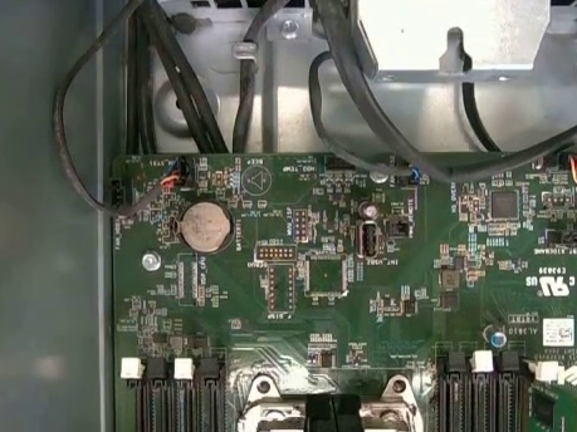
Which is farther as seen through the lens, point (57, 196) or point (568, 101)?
point (568, 101)

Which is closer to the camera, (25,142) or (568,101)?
(25,142)

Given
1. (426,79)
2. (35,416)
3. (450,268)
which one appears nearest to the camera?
(426,79)

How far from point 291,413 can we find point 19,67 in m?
0.15

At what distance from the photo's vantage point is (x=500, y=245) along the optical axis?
0.663ft

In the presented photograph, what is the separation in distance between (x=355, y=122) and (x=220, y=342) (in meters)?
0.11

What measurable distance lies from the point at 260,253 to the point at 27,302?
0.09 metres

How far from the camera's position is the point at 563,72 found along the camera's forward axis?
0.22m

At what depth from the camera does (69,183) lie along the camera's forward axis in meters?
0.18

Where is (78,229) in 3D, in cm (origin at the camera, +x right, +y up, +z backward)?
(-7.7, -0.5, -18.6)

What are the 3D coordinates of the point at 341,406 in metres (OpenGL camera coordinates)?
(0.015, -0.055, -0.143)

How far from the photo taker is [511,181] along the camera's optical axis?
202 millimetres

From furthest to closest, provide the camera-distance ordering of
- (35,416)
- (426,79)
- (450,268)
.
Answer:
(450,268), (35,416), (426,79)

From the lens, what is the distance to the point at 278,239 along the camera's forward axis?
0.677 ft

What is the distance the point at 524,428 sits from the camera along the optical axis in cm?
19.3

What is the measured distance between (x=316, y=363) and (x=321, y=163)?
8.2cm

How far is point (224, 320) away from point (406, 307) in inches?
2.96

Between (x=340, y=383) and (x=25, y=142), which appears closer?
(x=25, y=142)

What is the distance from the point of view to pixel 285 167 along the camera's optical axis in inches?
8.14

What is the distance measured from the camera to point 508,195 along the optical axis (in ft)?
0.66

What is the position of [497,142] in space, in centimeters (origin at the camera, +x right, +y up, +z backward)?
(9.2, 3.2, -21.6)

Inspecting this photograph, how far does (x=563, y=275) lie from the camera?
20.1 centimetres

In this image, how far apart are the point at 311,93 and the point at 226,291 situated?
0.298 feet
